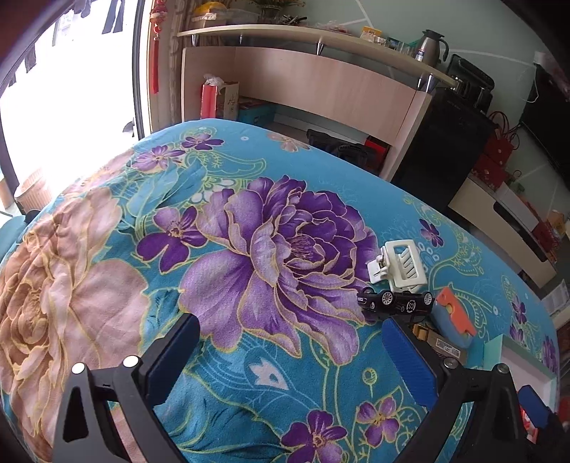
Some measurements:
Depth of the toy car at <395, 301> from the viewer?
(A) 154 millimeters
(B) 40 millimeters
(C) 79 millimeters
A
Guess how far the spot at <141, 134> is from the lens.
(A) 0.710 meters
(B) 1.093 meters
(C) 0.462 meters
B
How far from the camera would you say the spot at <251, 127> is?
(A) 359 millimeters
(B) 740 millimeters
A
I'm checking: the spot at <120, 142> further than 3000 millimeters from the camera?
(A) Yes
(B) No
B
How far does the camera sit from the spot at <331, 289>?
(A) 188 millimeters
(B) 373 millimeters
A
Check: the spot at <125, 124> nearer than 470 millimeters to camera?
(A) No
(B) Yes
A
